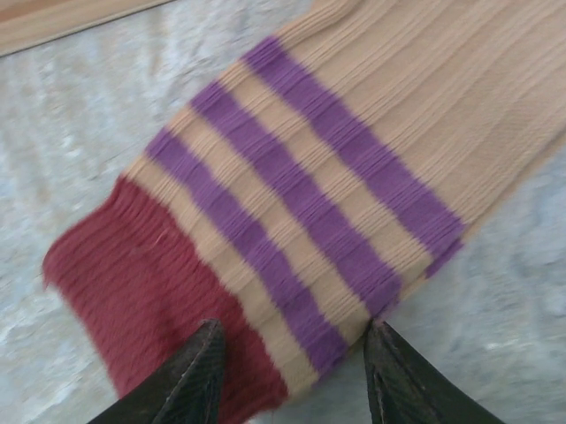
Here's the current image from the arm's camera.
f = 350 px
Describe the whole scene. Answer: A ribbed tan sock-like fabric item with purple stripes and a dark red end lies diagonally across a mottled grey surface. Two dark gripper fingers reach in from the bottom edge, and a tan strip crosses the top left corner.
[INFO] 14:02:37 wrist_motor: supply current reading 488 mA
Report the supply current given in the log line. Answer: The supply current reading is 488 mA.
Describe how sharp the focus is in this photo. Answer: Soft and slightly blurry
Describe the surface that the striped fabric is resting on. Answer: It is a grey surface with a mottled pattern of paler patches.
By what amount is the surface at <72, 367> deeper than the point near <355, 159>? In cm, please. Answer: 2.0
